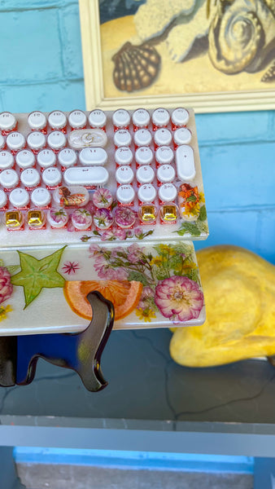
Let me know whether the star fruit slice in resin exceeds 0.03 meters in width. True or false?
true

What's the actual width across the pink rose flower at <179, 298> in m? Roughly is fine.
0.05

